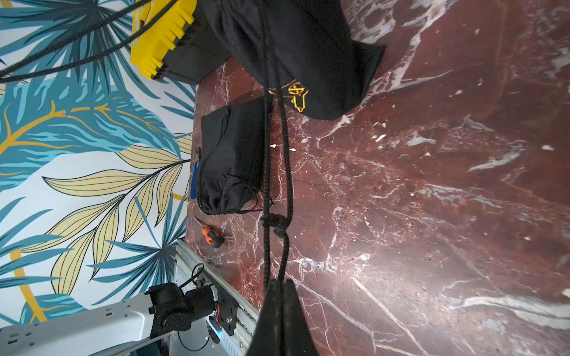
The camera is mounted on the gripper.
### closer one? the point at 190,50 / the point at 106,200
The point at 190,50 is nearer.

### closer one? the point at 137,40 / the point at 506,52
The point at 506,52 is nearer.

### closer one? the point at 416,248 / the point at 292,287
The point at 292,287 is nearer.

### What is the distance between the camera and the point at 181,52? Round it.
The point at 181,52 sits about 47 cm away.

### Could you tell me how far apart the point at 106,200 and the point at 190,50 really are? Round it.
About 48 cm, straight-line.

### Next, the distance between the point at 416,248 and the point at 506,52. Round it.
Around 18 cm.

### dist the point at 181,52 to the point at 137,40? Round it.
My estimate is 12 cm.

